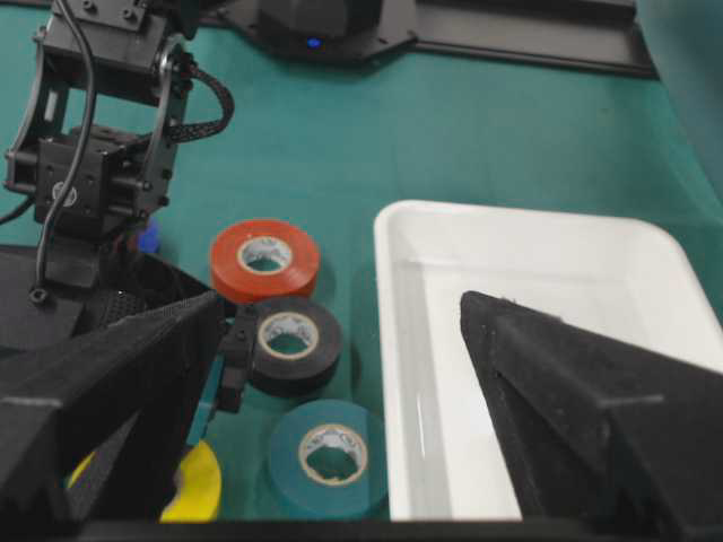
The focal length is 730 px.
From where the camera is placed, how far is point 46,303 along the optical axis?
28.0cm

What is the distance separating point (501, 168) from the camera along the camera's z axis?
1.968ft

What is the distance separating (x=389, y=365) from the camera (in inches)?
15.73

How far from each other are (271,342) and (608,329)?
226 mm

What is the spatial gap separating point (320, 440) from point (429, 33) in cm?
46.8

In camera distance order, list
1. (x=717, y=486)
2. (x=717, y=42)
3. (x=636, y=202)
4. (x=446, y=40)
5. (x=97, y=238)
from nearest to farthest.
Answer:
(x=717, y=486)
(x=97, y=238)
(x=636, y=202)
(x=717, y=42)
(x=446, y=40)

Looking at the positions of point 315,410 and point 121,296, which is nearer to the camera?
point 121,296

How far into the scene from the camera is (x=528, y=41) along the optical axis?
0.735 metres

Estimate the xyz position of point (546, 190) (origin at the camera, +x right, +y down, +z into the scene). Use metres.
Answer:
(0.152, -0.073, 0.588)

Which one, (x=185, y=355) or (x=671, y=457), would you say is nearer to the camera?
(x=671, y=457)

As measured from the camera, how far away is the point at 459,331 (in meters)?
0.475

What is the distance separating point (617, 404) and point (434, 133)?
0.553 meters

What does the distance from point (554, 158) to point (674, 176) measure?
10.6cm

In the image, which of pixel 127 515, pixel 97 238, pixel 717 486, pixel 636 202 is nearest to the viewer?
pixel 717 486

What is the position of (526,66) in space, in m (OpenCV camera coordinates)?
(0.169, -0.212, 0.724)

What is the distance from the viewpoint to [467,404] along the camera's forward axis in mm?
435

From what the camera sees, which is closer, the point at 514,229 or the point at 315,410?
the point at 315,410

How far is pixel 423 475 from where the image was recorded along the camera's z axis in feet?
1.303

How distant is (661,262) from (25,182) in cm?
39.9

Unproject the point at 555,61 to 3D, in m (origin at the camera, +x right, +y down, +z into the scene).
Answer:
(0.196, -0.216, 0.720)

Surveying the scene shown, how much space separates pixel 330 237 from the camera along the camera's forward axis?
519mm

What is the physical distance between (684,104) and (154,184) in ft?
1.811

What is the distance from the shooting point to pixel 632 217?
22.77 inches
